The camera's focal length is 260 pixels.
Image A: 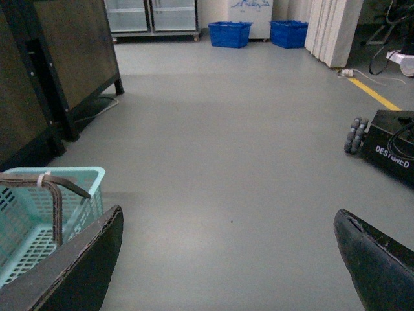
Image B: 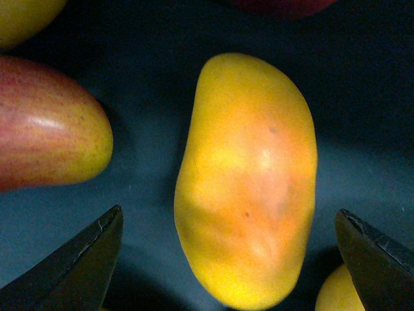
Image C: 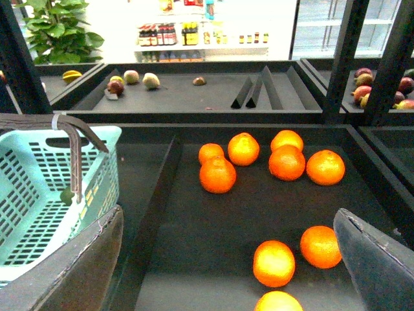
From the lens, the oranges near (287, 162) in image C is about 27 in away.
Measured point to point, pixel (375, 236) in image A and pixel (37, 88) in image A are 48 in apart.
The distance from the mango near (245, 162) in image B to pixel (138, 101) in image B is 3 in.
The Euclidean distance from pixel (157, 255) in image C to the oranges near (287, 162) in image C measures 16 in.
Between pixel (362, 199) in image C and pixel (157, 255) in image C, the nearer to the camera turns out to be pixel (157, 255) in image C.
